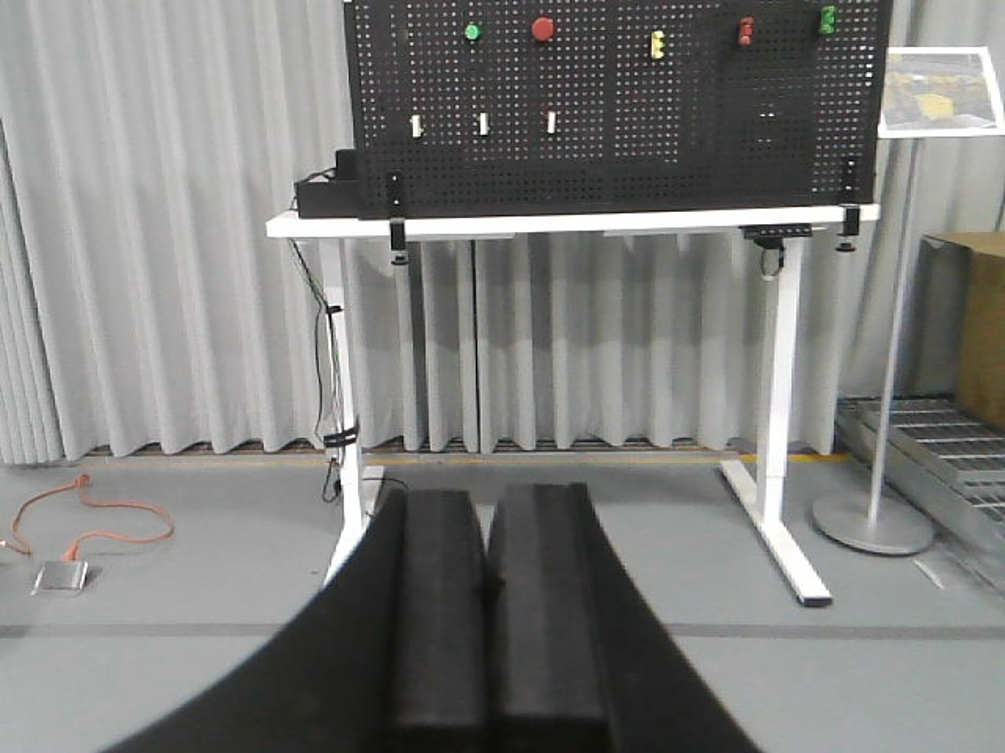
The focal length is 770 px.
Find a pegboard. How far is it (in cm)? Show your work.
Location: (497, 121)
Opposite edges: (354, 109), (878, 109)
Size in pixels = 878 − 354 = 524 px
Actual size ≈ 96.6 cm
Distance = focal length × actual size ÷ size in pixels = 770 × 96.6 ÷ 524 = 142.0 cm
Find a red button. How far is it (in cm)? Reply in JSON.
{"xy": [542, 30], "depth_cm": 139.0}
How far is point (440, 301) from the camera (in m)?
2.237
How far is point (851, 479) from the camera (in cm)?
220.8
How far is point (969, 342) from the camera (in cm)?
210.3
